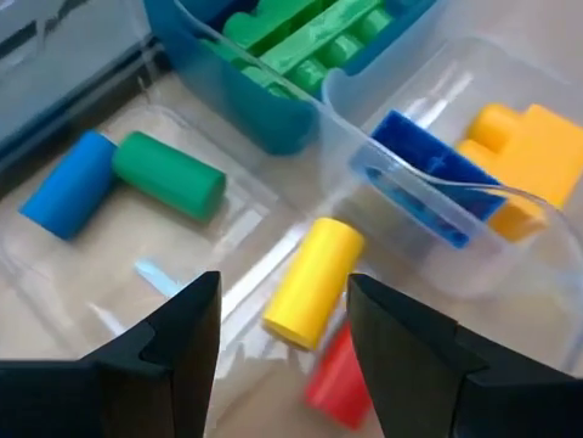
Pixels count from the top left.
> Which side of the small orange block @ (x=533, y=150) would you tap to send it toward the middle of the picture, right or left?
Right.
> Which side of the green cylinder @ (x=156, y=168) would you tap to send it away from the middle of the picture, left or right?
Right.
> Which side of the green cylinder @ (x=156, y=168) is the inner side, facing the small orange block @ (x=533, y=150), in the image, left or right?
Right.
